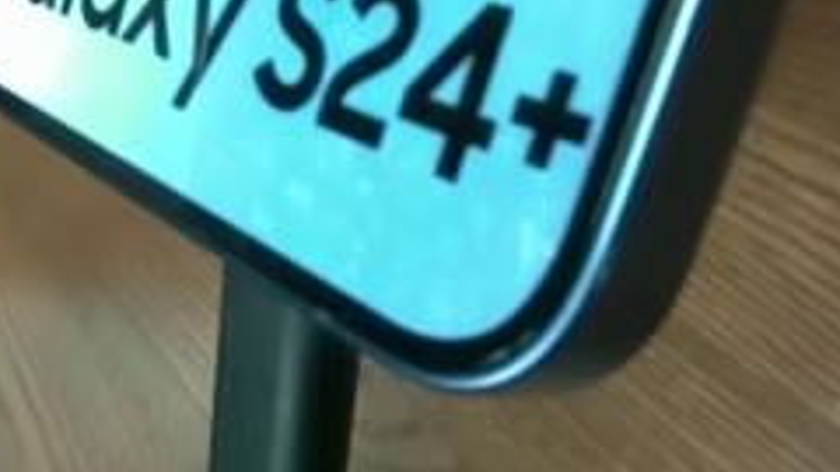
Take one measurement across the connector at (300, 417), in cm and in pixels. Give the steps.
Real size ≈ 1.1 cm
Endpoints: (214, 409), (350, 422)
Apparent size = sqrt((350 - 214)^2 + (422 - 409)^2) = 137 px
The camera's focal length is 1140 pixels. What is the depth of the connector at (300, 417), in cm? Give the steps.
Distance from the camera = focal length * real size / apparent size = 1140 * 1.1 / 137 = 9.2 cm
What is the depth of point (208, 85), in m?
0.074
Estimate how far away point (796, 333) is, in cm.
33.9
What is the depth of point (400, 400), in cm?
46.3
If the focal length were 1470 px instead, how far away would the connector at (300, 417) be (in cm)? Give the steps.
Distance from the camera = focal length * real size / apparent size = 1470 * 1.1 / 137 = 11.8 cm
